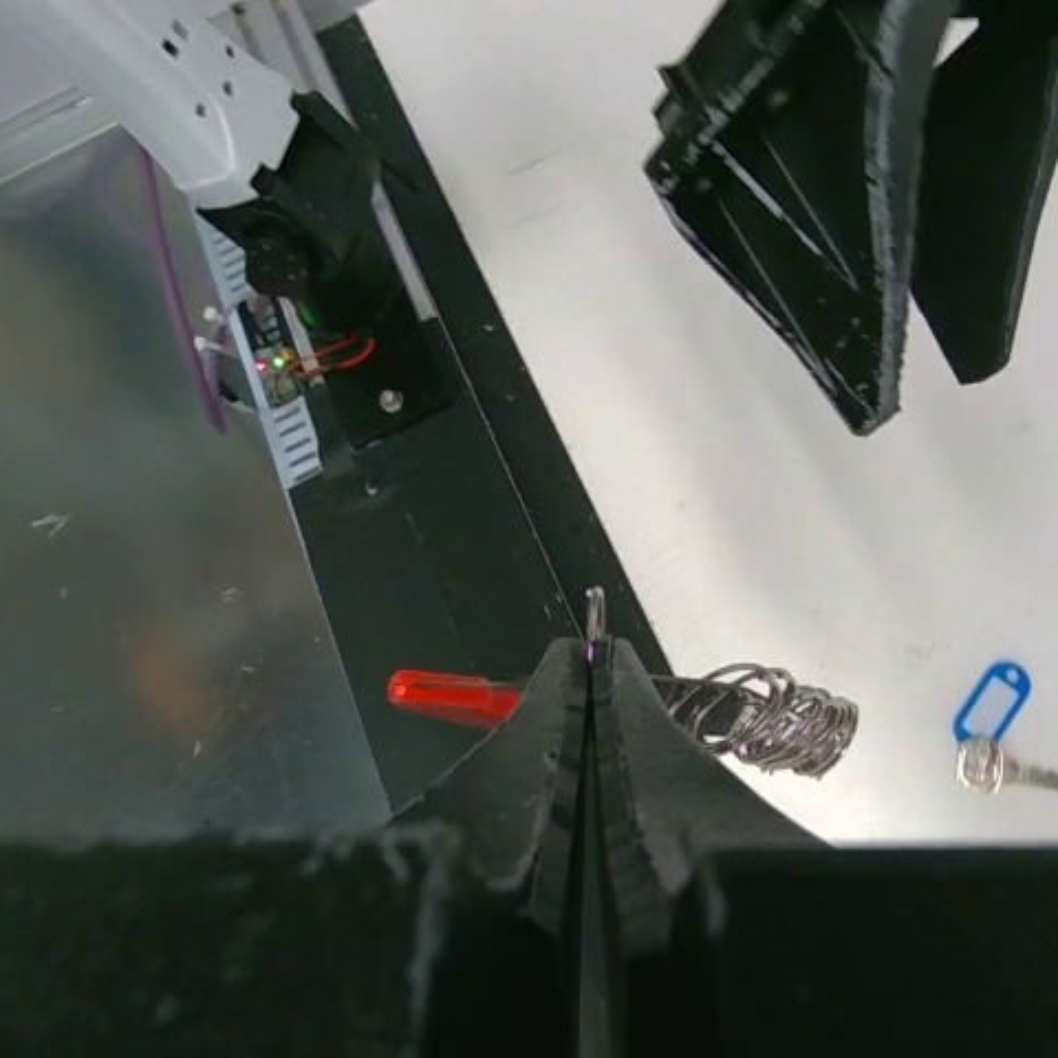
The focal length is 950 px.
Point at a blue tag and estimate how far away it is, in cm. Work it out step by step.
Location: (1003, 688)
Endpoints: (972, 735), (1019, 666)
Size in the image = √((1019 − 972)² + (735 − 666)²) = 83 px
Physical size ≈ 4.2 cm
Distance from the camera = focal length × physical size / size in the image = 950 × 4.2 / 83 = 48.1 cm
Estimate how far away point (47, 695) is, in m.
0.555
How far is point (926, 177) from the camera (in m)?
0.258
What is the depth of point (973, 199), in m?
0.251
